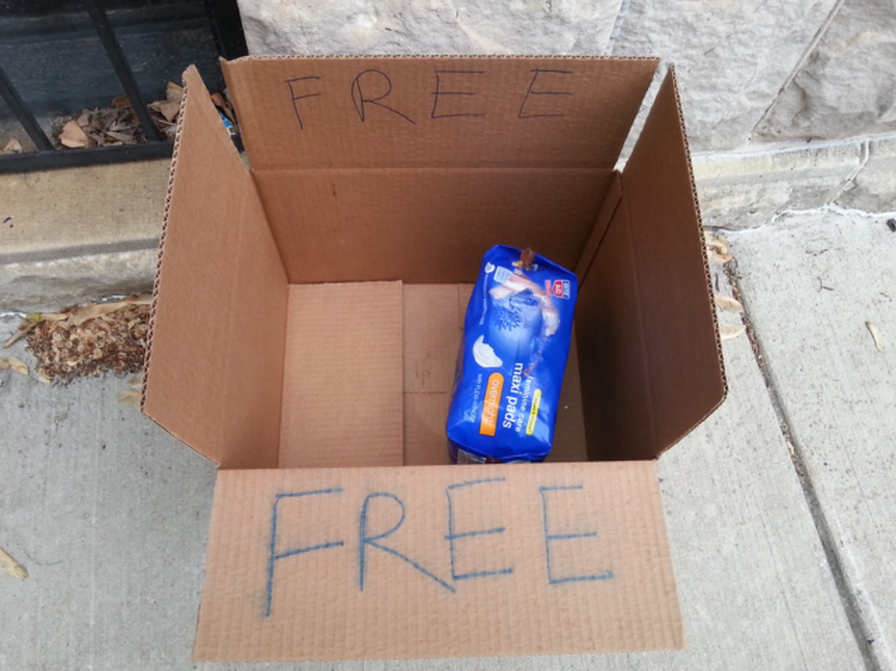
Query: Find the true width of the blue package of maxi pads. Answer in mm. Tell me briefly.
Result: Maybe 113 mm.
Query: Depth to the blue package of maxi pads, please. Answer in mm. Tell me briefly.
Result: 929 mm.
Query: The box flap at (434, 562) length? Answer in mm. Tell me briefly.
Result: Around 376 mm, longest side.
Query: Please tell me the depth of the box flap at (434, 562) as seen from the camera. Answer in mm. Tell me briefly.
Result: Estimated at 715 mm.
